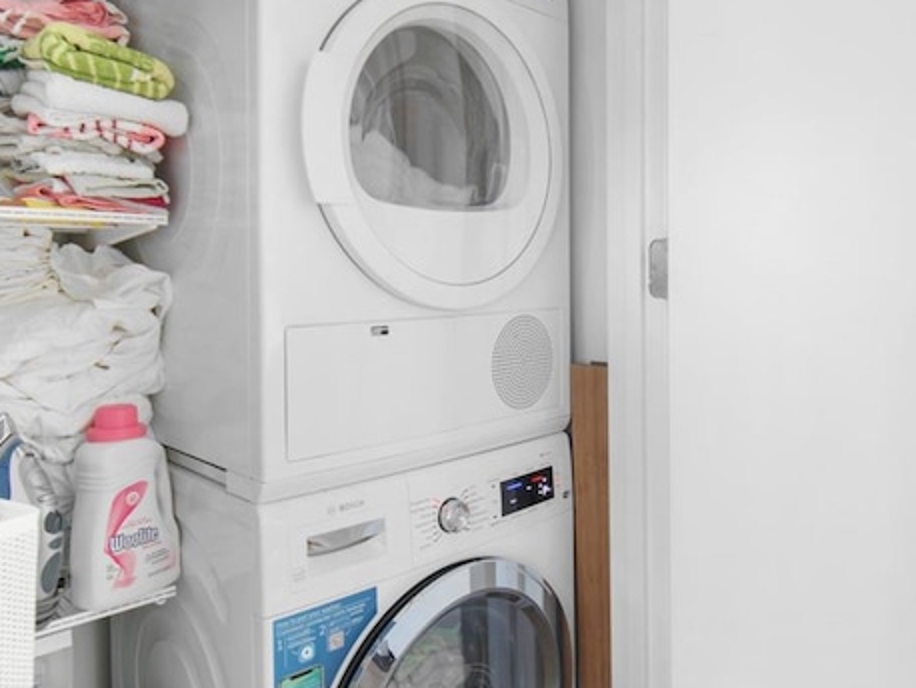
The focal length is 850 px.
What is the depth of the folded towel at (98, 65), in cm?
124.2
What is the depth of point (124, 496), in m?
1.24
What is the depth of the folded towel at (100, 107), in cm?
122.9
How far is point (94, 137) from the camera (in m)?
1.27
